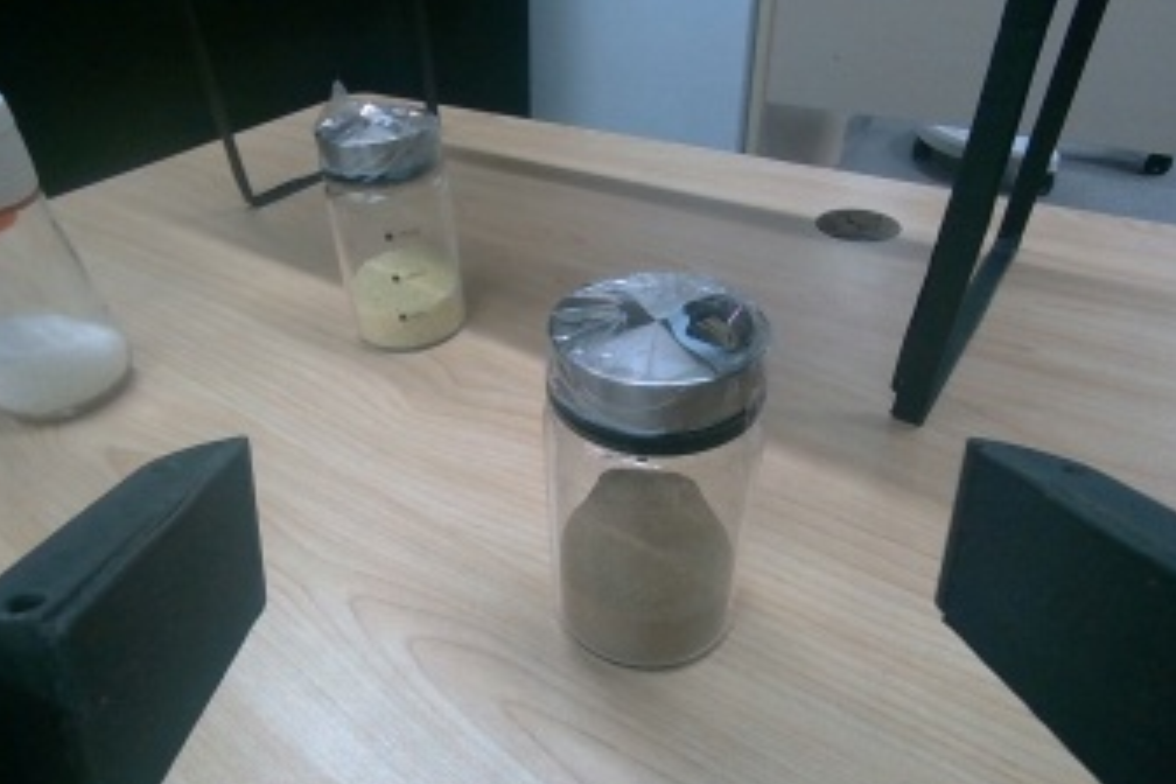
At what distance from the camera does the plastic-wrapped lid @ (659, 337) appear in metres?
0.204 meters

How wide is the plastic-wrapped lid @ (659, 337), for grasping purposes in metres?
0.054 meters

